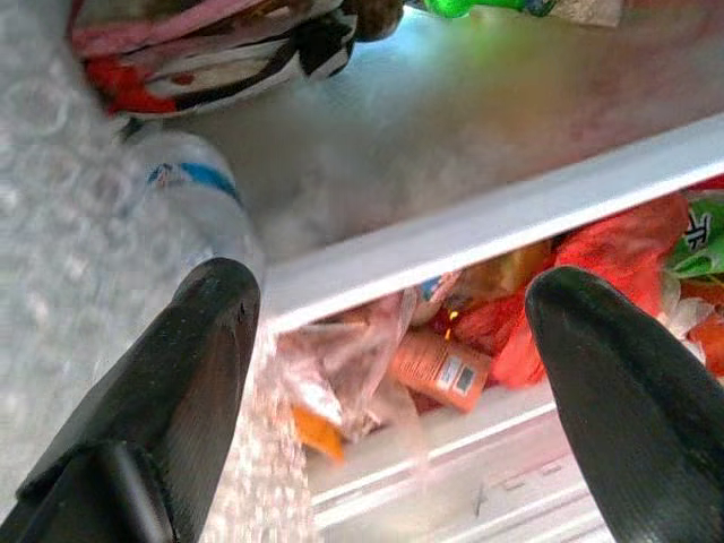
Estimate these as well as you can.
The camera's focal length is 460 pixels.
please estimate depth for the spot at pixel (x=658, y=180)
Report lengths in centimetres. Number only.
22.1
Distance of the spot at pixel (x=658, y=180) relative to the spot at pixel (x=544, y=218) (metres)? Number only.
0.063
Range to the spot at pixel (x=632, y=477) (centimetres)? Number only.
6.8
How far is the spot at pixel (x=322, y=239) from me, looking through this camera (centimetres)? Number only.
23.3
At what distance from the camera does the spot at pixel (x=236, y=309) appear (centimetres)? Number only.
8.4
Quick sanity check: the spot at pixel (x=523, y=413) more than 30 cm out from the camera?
yes
